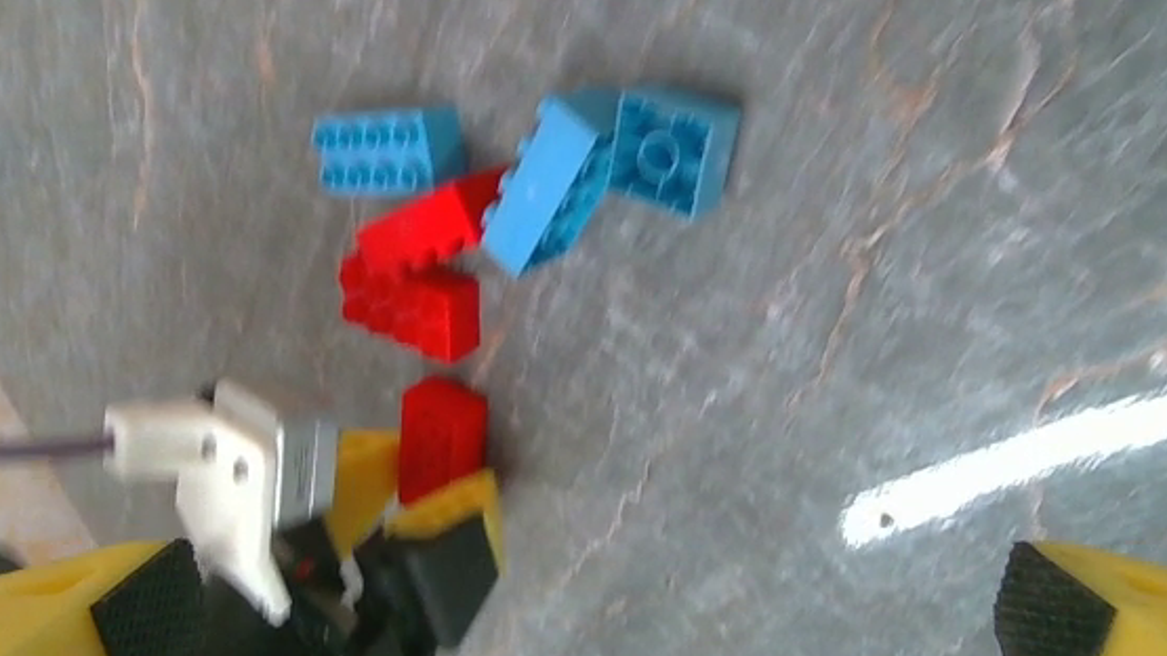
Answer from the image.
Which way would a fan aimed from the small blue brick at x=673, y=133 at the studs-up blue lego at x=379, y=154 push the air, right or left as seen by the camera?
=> Left.
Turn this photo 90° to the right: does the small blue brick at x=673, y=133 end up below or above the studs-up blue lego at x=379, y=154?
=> Below.
